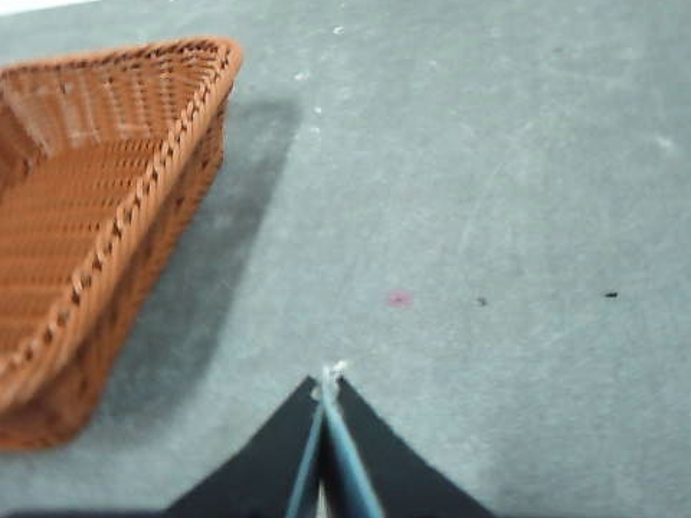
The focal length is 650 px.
- For my depth test, please say which of pixel column 504, row 505 and pixel column 46, row 146 is the farther object.
a: pixel column 46, row 146
b: pixel column 504, row 505
- a
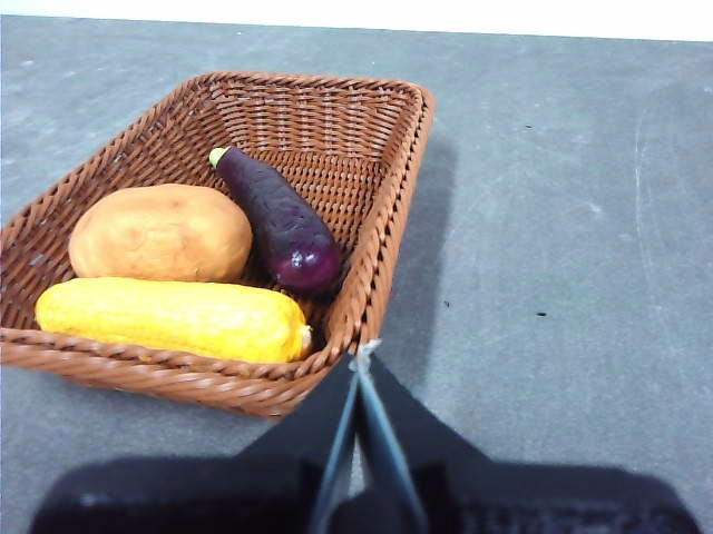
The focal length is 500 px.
- For my depth test, please say which of the brown-orange potato located at column 163, row 233 and the dark grey table located at column 557, row 224 is the farther object.
a: the brown-orange potato
b: the dark grey table
- b
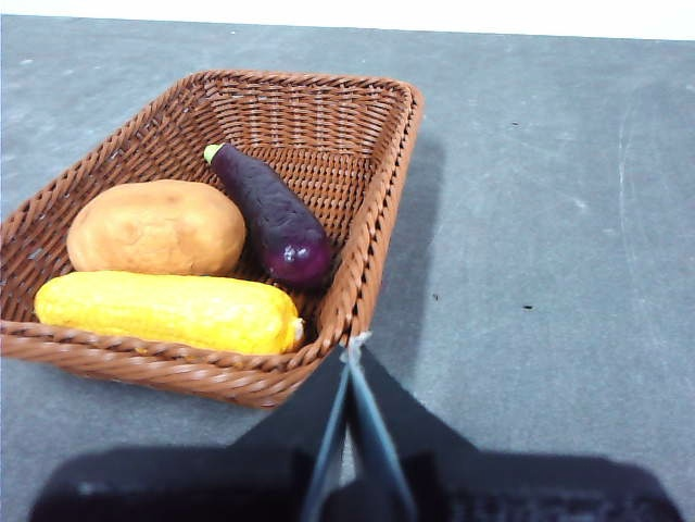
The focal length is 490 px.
- For my depth test, please say which of the basket located at column 370, row 207 and the corn located at column 163, row 310 is the farther object.
a: the basket
b: the corn
- a
